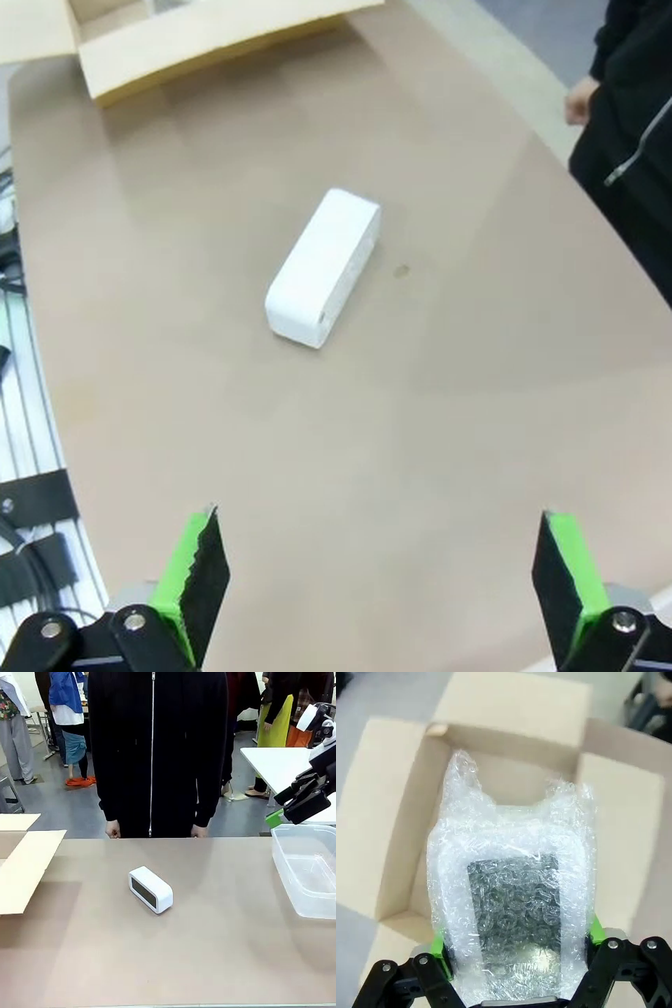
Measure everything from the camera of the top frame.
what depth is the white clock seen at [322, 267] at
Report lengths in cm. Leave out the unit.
46.4
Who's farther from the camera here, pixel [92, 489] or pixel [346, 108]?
pixel [346, 108]
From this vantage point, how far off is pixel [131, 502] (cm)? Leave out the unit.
45.1
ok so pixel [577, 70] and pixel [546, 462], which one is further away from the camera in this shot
pixel [577, 70]
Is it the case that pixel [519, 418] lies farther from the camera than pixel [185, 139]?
No
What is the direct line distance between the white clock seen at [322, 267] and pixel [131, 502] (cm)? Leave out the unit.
25.4
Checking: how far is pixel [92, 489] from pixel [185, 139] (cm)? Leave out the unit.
40.3
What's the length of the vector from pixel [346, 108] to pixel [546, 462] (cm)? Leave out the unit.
45.4
